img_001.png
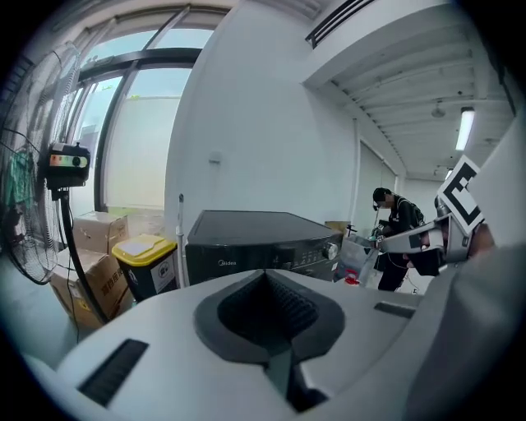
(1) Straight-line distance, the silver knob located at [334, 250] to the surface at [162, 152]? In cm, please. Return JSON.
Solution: {"result_cm": 154.7}
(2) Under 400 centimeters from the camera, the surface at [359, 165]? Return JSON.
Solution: {"result": true}
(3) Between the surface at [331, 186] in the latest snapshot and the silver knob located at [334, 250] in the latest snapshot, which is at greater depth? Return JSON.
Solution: {"result": "surface at [331, 186] in the latest snapshot"}
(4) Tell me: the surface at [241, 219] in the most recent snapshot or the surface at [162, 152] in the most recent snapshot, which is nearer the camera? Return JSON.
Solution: {"result": "surface at [241, 219] in the most recent snapshot"}
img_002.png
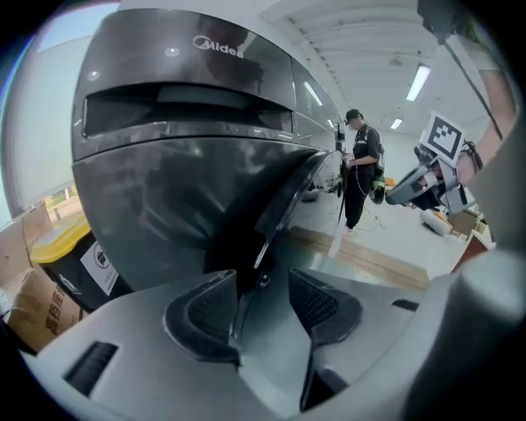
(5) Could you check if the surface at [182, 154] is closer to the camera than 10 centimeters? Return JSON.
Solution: {"result": true}
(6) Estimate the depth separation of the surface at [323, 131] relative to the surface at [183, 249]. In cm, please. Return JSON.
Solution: {"result_cm": 10.8}
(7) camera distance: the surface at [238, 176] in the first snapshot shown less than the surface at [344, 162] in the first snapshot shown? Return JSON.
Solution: {"result": true}
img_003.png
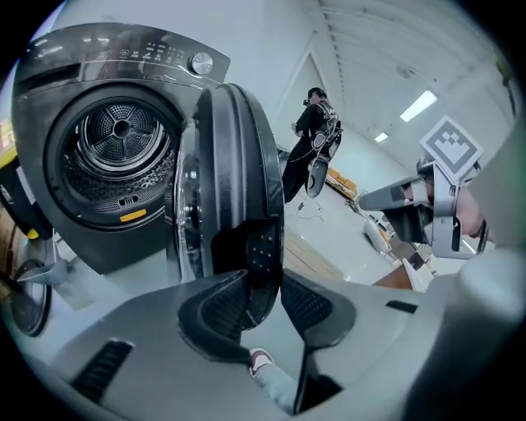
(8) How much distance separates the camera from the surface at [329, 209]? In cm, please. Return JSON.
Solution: {"result_cm": 293.2}
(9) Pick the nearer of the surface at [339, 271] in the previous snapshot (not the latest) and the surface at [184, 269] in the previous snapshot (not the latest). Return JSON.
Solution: {"result": "surface at [184, 269] in the previous snapshot (not the latest)"}
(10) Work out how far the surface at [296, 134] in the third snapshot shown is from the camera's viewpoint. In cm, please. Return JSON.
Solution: {"result_cm": 116.3}
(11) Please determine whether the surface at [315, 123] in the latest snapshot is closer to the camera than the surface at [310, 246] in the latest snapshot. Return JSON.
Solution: {"result": true}
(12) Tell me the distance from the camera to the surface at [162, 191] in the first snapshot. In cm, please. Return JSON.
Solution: {"result_cm": 102.3}
